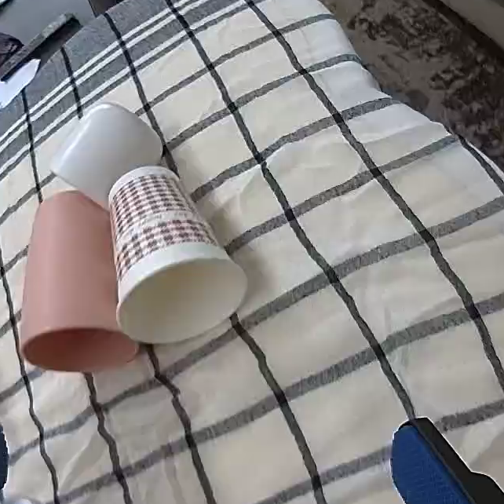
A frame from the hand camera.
Would a rightward swipe starting at the patterned paper cup at 180,285, as seen by the camera, head toward the pink cup at 71,264? no
Sweeping a ruler's edge top-to-bottom across the picture, which object does it meet first, the white cup at 111,140 or the patterned paper cup at 180,285? the white cup
From the camera's view, which side of the patterned paper cup at 180,285 faces away from the pink cup at 71,264, left or right, so a sideways reach there won't hit the pink cup at 71,264? right
Moving the white cup at 111,140 away from the photo's centre by pulling: which side is the puller on, right or left? left
Scanning sideways across the image, starting from which edge, left or right, would the white cup at 111,140 turn up sooner? left
